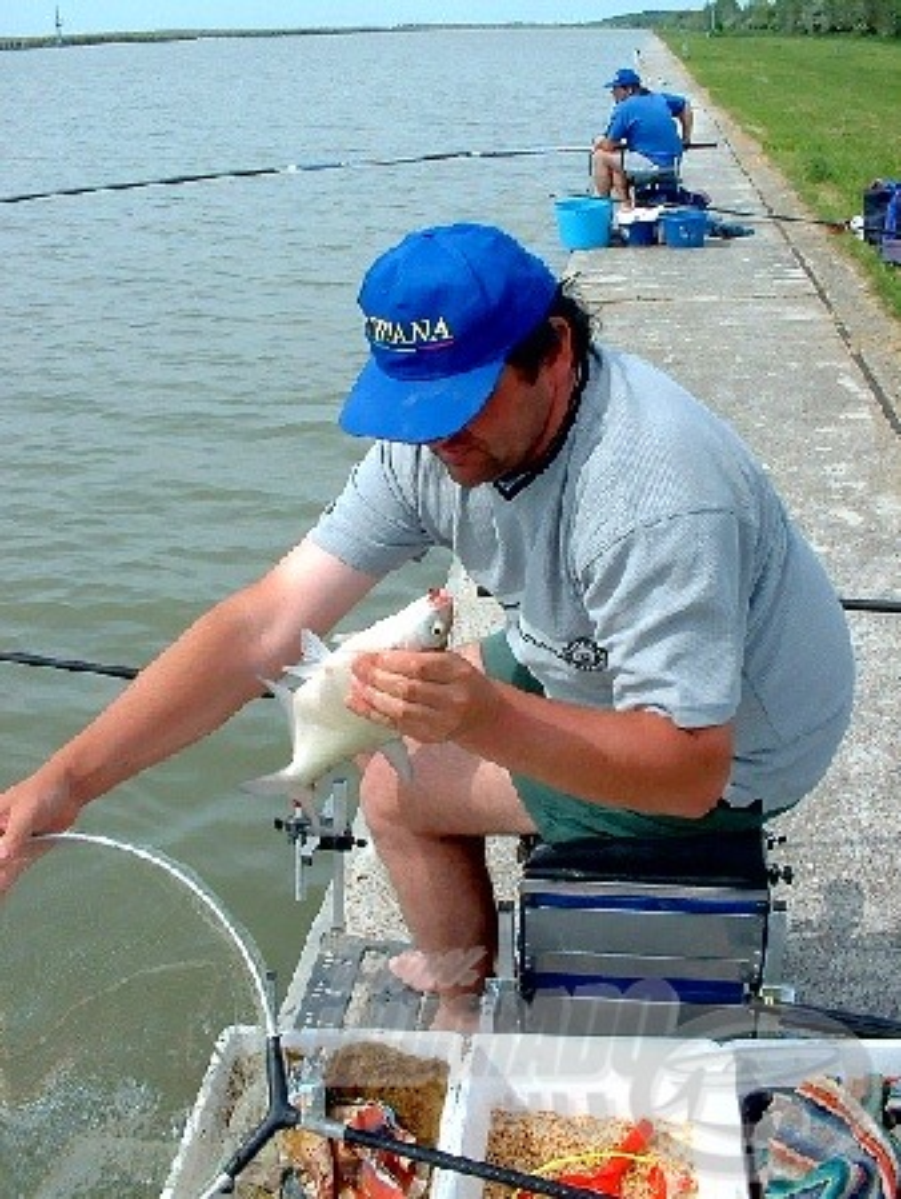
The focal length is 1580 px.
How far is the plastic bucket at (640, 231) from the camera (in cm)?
1536.7
